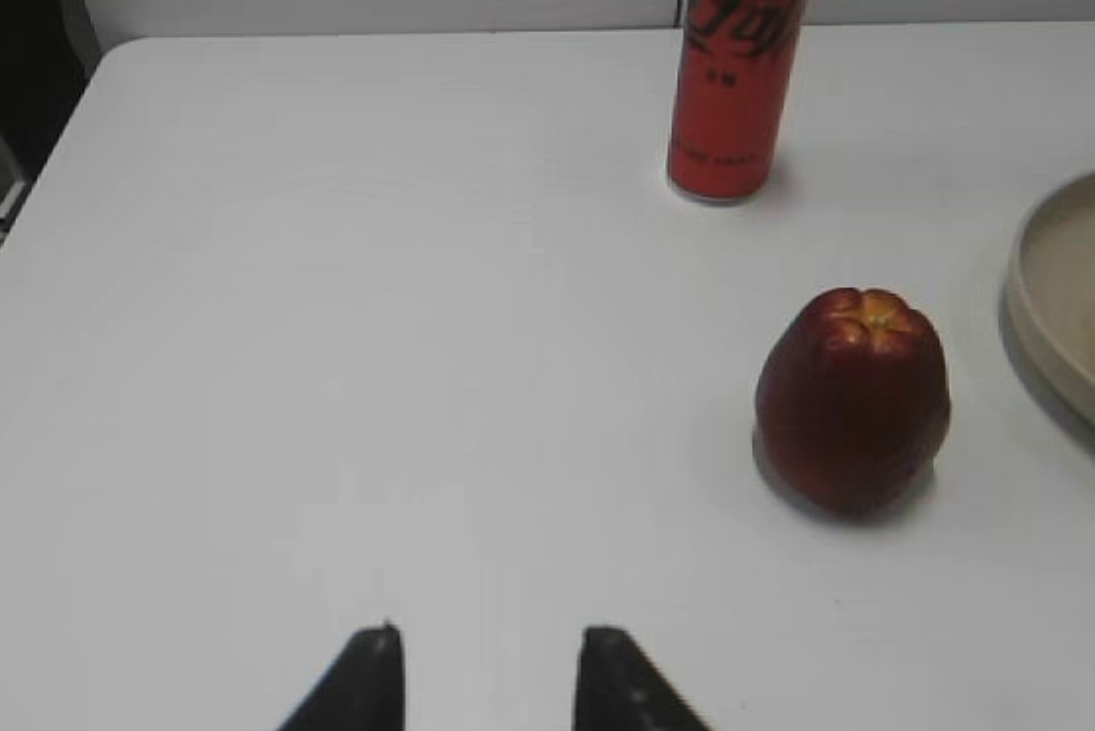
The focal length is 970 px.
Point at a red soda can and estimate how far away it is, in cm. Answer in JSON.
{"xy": [733, 93], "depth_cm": 46.5}
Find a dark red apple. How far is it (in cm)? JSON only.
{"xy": [853, 398], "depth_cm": 34.2}
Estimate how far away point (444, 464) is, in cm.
40.4
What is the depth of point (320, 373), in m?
0.438
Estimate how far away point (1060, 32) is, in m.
0.616
